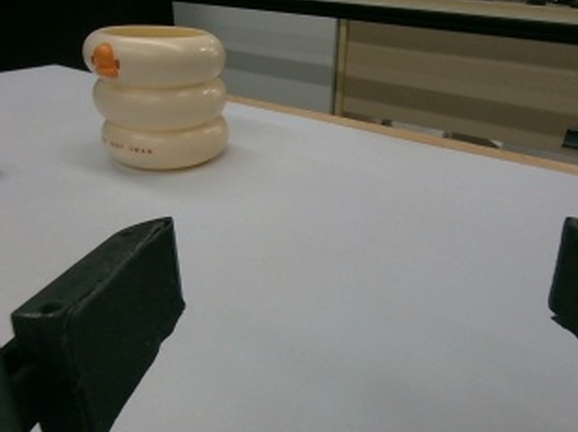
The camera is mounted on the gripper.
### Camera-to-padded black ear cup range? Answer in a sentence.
I can't see the padded black ear cup here.

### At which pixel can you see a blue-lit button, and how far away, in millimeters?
This photo doesn't show any blue-lit button.

